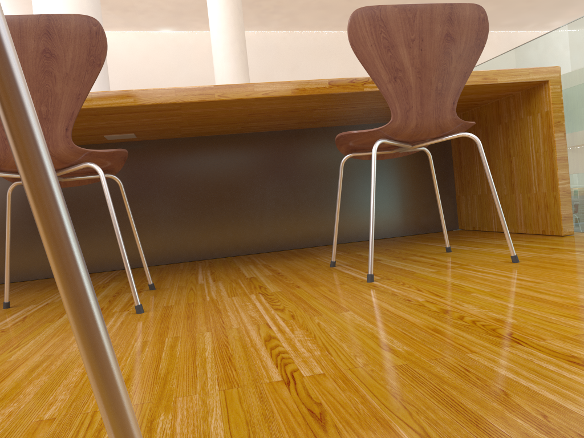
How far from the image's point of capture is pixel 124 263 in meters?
1.17

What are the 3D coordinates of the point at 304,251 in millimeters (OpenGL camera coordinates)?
(56, -143, -2210)

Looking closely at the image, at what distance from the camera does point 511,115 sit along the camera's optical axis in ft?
6.64

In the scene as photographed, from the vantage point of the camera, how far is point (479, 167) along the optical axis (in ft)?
7.51

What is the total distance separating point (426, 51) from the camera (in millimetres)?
1297

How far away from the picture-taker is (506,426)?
1.48ft

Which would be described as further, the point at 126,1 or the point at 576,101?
the point at 126,1

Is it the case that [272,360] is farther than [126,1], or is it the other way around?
[126,1]

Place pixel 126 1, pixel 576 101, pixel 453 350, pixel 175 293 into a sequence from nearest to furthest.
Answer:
pixel 453 350, pixel 175 293, pixel 576 101, pixel 126 1

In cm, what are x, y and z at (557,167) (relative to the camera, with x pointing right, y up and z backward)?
(95, 18, -181)

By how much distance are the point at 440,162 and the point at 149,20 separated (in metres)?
6.01

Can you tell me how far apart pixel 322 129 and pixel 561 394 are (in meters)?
1.98

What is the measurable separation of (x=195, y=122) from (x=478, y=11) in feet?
3.46

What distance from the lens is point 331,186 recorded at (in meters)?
2.40

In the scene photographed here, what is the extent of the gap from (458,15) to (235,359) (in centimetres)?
106

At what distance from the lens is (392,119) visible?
4.32ft

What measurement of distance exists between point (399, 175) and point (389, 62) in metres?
1.22

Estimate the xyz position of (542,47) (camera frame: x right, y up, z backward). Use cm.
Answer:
(97, 67, -196)

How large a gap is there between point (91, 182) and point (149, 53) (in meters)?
6.74

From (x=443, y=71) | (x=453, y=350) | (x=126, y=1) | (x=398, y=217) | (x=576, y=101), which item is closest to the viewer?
(x=453, y=350)

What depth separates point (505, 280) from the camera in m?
1.11

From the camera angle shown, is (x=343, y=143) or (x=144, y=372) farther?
(x=343, y=143)

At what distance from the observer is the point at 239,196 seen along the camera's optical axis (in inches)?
91.2
